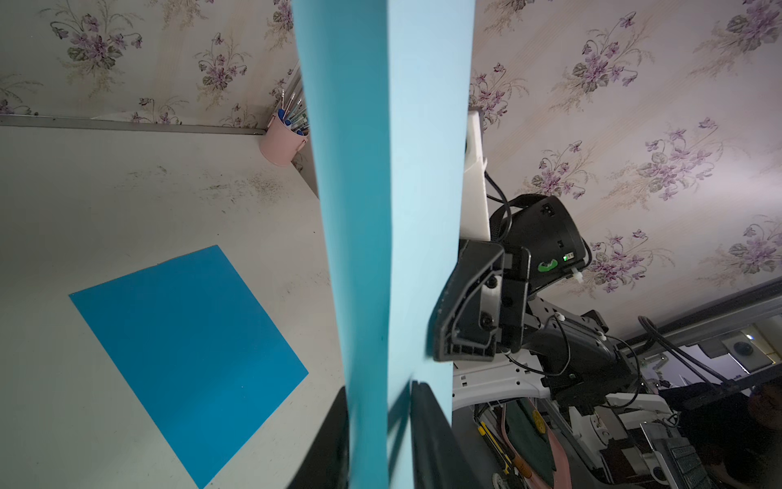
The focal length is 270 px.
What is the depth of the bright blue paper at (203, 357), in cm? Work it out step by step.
Real span ≈ 29.8 cm
Opposite edges: (144, 269), (254, 432)
Span in pixels = √((254 − 144)² + (432 − 269)²) = 197 px
Depth = focal length × real span / span in pixels = 270 × 29.8 / 197 = 40.8 cm
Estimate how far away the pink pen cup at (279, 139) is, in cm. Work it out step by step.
Real span ≈ 11.0 cm
Opposite edges: (266, 158), (289, 128)
Span in pixels = √((289 − 266)² + (158 − 128)²) = 38 px
Depth = focal length × real span / span in pixels = 270 × 11.0 / 38 = 78.2 cm
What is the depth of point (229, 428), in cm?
40.5
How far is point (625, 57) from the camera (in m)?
0.528
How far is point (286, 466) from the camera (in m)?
0.425
